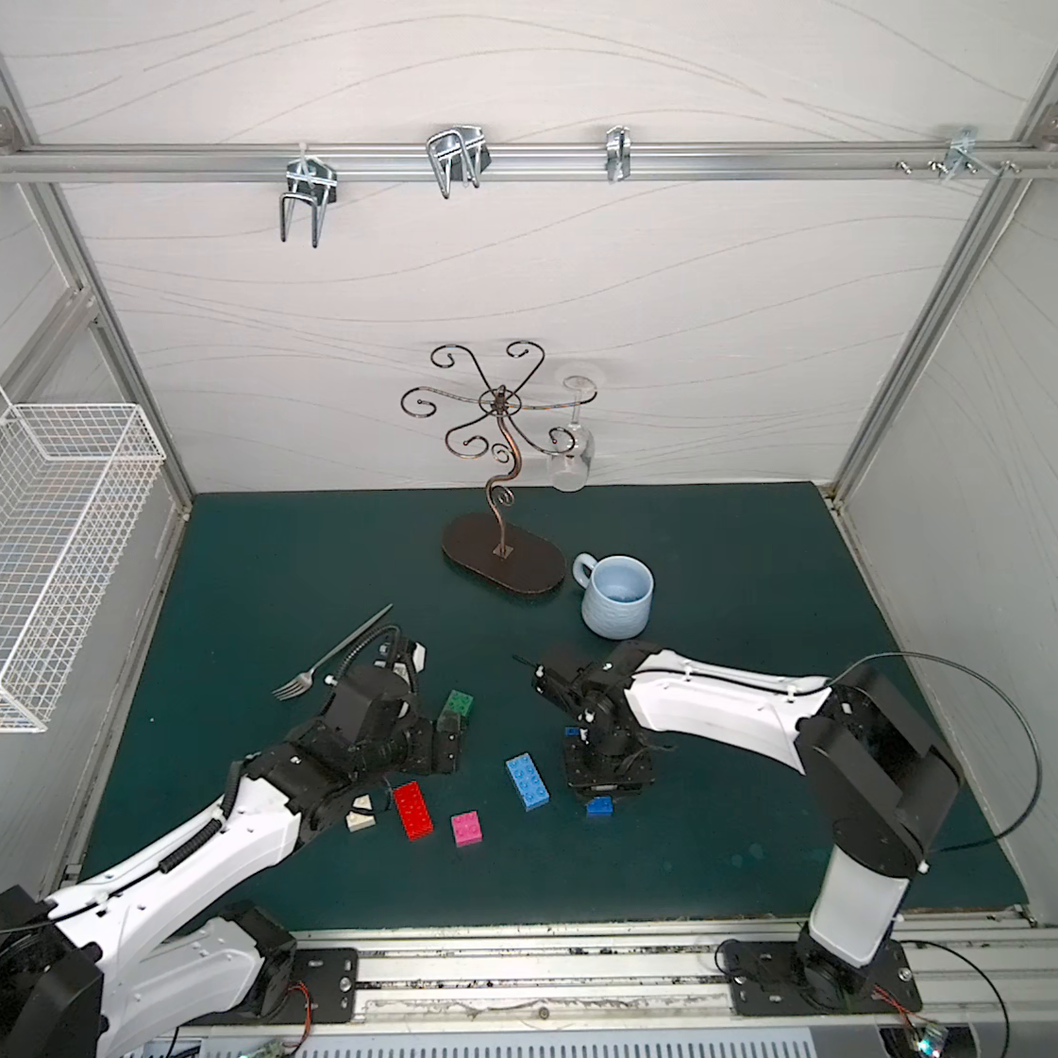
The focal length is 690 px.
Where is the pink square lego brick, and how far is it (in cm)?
(466, 827), 85.0 cm
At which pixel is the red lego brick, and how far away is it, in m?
(418, 823), 0.850 m
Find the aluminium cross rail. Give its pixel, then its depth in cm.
(425, 159), 68.5 cm
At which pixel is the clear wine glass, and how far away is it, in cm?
(566, 455), 100.5 cm
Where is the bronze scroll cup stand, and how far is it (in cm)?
(492, 553), 113.0 cm
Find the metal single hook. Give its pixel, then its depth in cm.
(617, 160), 79.4 cm
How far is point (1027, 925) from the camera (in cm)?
81.8
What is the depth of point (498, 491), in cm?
104.1
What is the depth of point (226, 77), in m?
0.767
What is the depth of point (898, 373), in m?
1.066
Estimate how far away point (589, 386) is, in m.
0.915
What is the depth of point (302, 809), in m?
0.570
